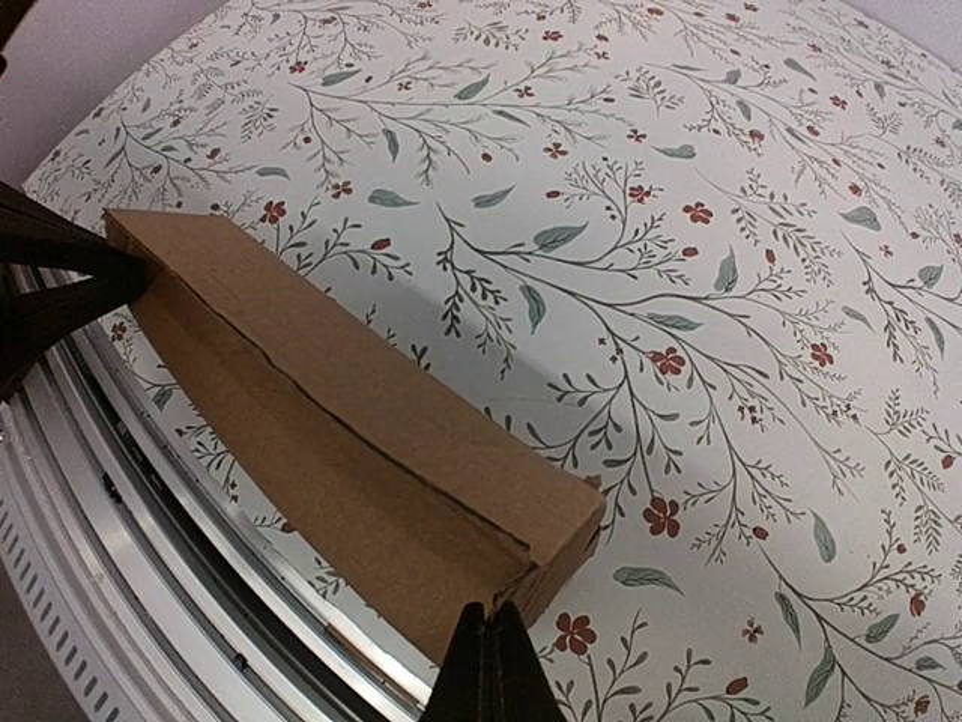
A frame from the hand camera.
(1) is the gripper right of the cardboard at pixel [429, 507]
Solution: Yes.
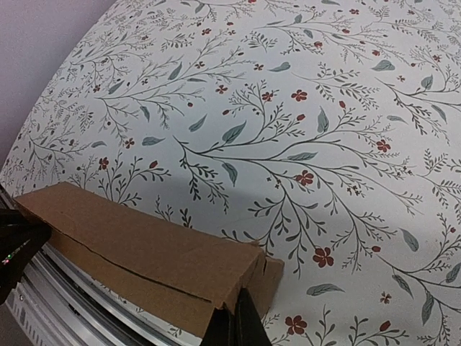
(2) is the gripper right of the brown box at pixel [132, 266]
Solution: Yes.
